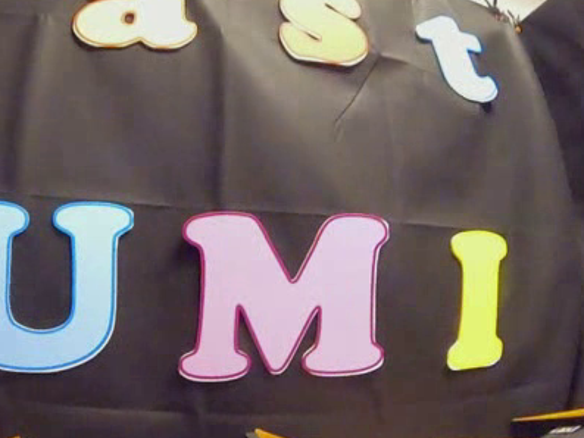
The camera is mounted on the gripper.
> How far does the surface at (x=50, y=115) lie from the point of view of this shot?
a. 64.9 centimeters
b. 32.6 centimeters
a
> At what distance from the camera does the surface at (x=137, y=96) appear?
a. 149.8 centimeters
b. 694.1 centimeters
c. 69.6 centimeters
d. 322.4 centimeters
c
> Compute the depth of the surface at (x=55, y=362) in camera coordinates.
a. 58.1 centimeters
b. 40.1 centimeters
a
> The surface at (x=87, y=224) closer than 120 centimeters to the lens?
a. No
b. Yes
b
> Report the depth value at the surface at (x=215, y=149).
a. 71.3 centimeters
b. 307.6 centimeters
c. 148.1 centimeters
a
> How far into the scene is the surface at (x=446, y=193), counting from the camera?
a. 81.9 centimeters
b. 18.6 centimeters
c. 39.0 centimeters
a
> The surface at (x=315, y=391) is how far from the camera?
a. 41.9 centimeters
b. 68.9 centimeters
b
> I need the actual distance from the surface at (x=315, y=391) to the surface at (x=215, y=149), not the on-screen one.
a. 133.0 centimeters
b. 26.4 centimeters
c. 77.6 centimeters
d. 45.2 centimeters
d
